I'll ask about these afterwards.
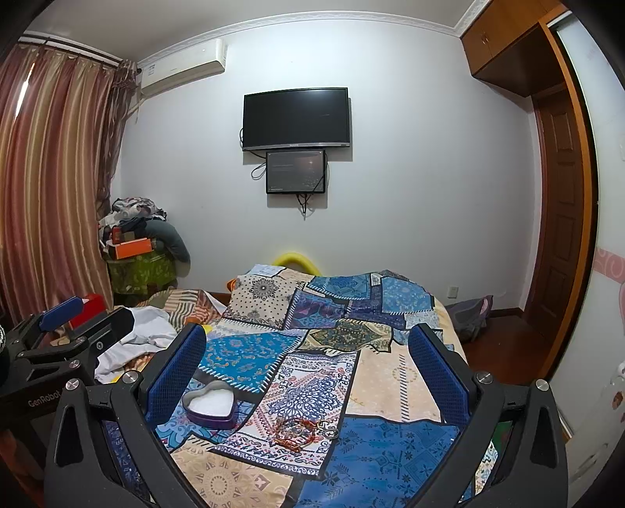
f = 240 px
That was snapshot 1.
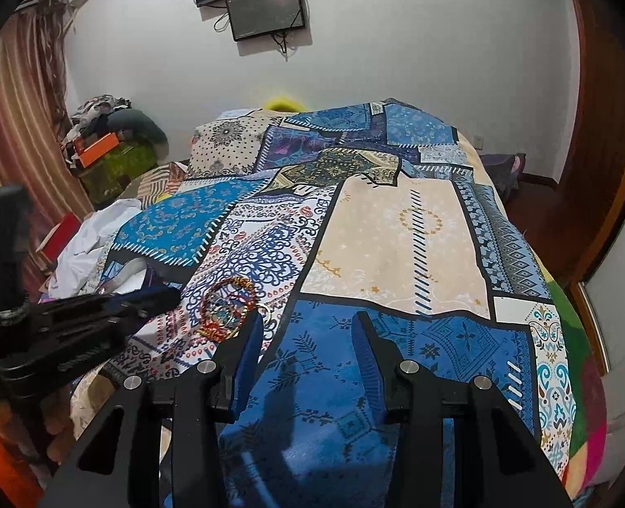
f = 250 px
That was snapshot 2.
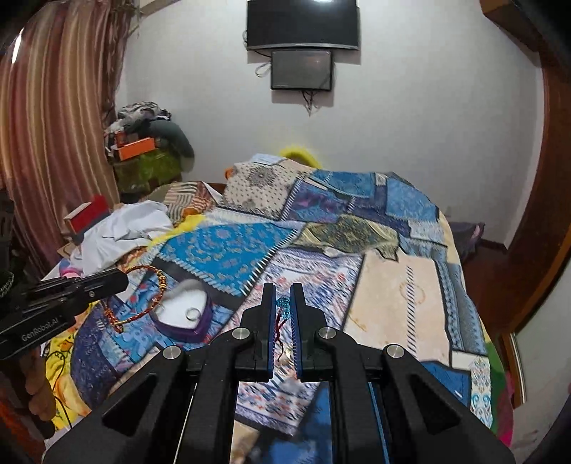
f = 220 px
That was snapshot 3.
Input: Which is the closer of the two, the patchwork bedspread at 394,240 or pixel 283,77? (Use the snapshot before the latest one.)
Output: The patchwork bedspread at 394,240.
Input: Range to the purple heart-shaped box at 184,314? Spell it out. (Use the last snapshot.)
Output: One foot.
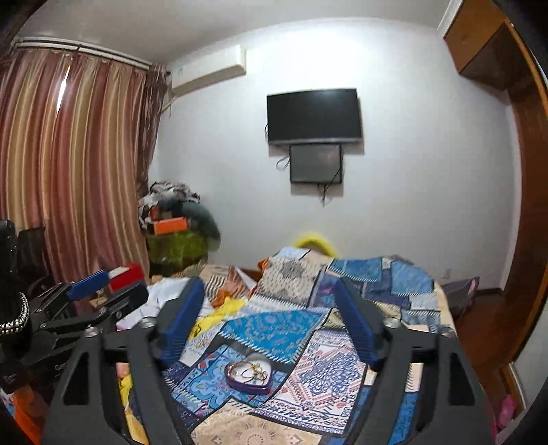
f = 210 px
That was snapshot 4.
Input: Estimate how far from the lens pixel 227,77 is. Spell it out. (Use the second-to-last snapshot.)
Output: Four feet.
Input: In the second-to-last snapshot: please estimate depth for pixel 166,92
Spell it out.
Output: Five feet.
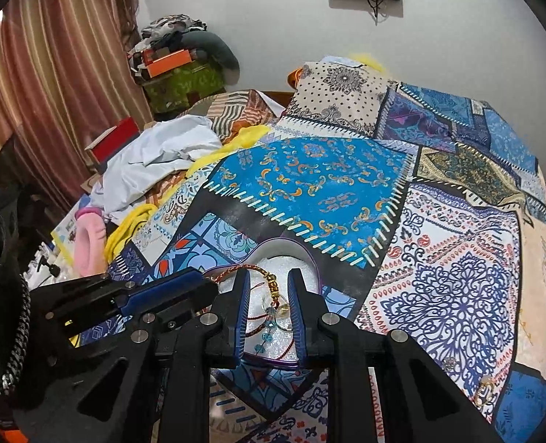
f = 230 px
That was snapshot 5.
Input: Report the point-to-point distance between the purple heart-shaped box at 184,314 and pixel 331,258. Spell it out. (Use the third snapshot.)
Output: One foot.
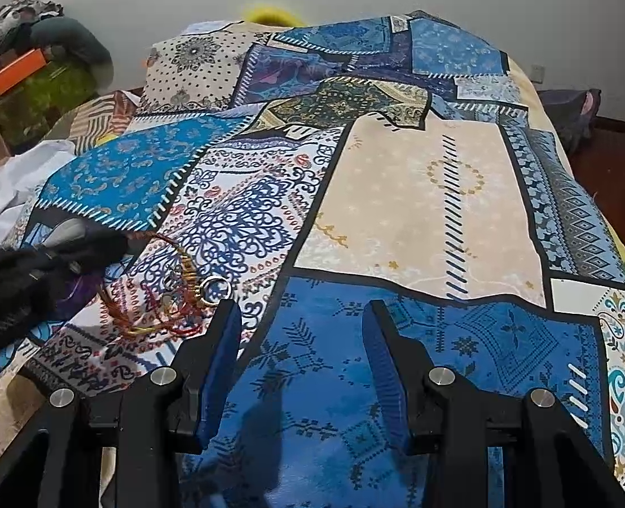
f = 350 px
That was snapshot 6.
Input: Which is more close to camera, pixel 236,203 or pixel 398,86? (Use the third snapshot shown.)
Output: Pixel 236,203.
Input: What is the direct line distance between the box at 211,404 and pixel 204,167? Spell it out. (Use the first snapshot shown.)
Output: Six feet.
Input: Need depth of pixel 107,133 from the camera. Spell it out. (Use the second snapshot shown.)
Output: Three feet.
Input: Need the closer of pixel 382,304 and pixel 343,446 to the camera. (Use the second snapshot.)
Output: Pixel 343,446.
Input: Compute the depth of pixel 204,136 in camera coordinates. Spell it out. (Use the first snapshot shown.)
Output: Five feet.
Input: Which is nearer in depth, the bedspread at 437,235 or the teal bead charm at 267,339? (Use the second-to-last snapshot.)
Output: The teal bead charm.
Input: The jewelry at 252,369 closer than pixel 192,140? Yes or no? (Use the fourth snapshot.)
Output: Yes.
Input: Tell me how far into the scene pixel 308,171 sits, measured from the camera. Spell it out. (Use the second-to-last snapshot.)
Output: One foot.
